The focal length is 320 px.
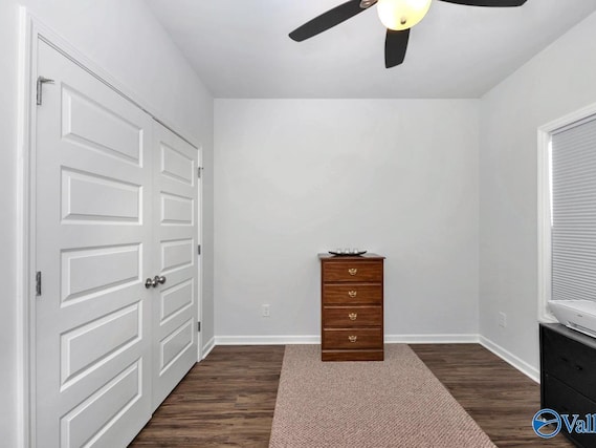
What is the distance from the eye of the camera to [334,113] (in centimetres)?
348

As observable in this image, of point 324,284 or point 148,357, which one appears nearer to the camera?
point 148,357

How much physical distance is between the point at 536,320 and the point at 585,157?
1.31m

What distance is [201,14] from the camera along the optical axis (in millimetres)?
2103

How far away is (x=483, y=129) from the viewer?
11.1 ft

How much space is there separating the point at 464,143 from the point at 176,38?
2.95m

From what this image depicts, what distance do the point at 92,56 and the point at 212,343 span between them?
2766 millimetres

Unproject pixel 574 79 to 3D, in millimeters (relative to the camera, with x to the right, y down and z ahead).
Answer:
(1943, -1015, 2202)

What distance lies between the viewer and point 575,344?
5.72 ft

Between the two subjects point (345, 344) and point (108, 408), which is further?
point (345, 344)

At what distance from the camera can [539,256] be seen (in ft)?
8.30

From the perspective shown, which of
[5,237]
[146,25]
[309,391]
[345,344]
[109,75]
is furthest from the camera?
[345,344]

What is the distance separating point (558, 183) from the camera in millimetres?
2422

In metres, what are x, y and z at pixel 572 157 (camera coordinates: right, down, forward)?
(2.01, -0.48, 2.29)

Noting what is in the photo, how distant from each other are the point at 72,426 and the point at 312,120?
3099mm

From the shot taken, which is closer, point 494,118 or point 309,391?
point 309,391

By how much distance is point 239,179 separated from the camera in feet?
11.4

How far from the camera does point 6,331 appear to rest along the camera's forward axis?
1.12m

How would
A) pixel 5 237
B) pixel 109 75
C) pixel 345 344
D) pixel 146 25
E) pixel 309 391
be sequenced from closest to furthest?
1. pixel 5 237
2. pixel 109 75
3. pixel 146 25
4. pixel 309 391
5. pixel 345 344

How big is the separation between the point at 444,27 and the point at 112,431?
3201mm

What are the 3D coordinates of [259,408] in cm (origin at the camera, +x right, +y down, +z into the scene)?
(-27, 128, 223)

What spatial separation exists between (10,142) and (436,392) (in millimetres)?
2834

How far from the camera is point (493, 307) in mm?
3162
